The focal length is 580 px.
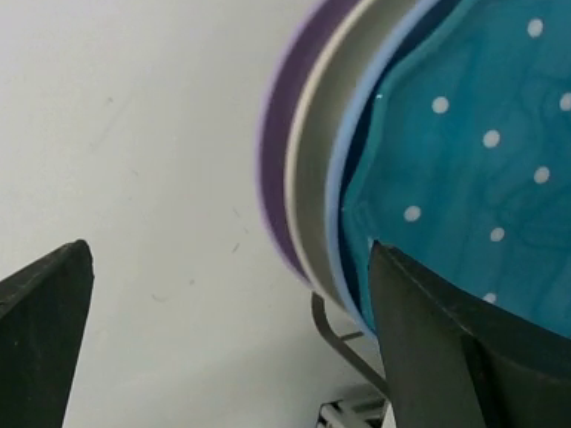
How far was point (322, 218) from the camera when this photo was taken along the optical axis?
23.4 centimetres

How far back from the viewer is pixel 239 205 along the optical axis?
0.48 metres

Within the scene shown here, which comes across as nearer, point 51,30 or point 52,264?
point 52,264

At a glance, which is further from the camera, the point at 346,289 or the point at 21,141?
the point at 21,141

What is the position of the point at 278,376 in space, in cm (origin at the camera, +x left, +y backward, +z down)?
(0.8, -57.2, 15.7)

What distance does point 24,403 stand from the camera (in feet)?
0.34

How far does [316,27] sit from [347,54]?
0.03 metres

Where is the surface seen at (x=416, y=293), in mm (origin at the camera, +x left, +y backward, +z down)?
(-24, -109, 15)

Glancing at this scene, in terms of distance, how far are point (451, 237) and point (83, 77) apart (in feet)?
0.86

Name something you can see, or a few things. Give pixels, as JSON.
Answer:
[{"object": "dish rack", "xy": [349, 348]}]

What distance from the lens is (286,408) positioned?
1.945 ft

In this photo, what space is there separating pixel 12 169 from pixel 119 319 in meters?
0.15

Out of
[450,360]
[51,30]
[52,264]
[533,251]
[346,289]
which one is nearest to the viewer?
[450,360]

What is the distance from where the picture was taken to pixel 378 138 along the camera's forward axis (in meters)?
0.22

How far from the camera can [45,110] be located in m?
0.38

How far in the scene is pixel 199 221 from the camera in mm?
467

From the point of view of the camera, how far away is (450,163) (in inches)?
9.42

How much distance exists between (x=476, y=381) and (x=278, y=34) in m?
0.40
